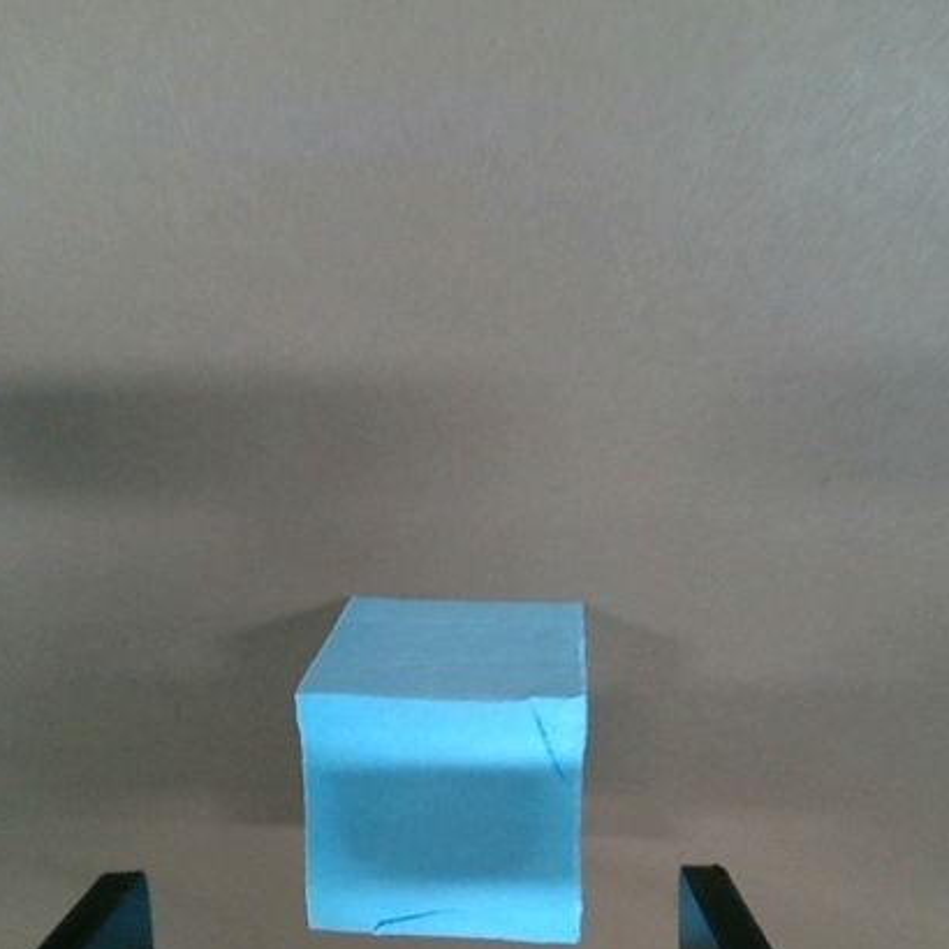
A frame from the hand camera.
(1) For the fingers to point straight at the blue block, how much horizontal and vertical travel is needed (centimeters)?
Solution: Go 0.4cm to the right and 2.7cm up.
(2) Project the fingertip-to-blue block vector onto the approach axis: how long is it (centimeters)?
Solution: That'd be 1.8cm.
